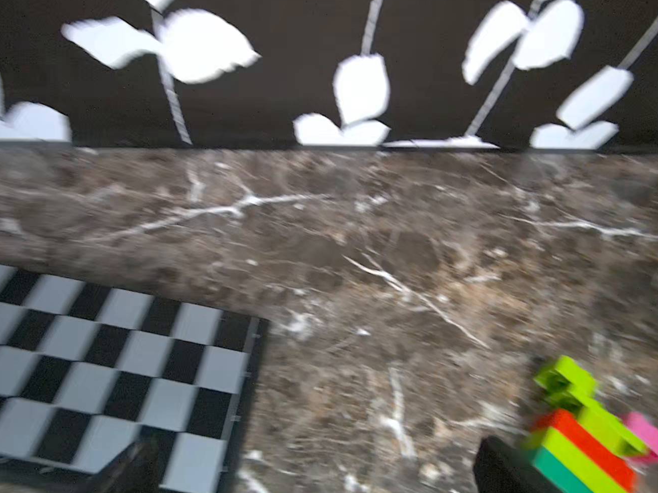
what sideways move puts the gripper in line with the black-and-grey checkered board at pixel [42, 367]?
20.6 cm to the left
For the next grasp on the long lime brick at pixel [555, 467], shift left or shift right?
right
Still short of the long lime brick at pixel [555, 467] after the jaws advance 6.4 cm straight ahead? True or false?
true
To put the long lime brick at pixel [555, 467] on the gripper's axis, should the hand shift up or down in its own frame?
down
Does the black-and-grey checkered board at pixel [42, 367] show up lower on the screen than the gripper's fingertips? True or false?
false
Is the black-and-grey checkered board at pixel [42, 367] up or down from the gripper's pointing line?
down
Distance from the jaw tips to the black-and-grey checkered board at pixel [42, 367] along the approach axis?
13.5 cm
